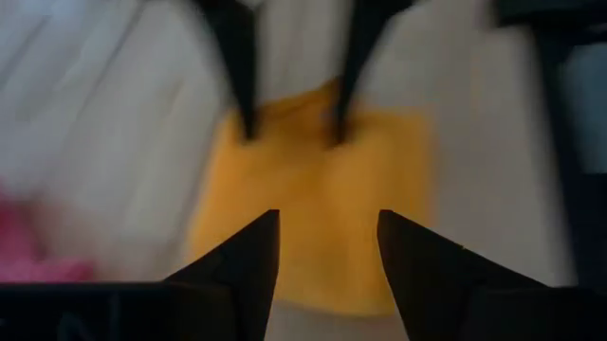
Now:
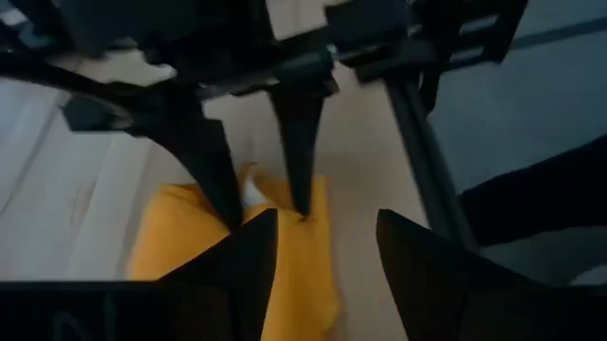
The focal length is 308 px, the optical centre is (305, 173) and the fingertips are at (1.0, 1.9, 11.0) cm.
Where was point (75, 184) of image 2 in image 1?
[162, 82]
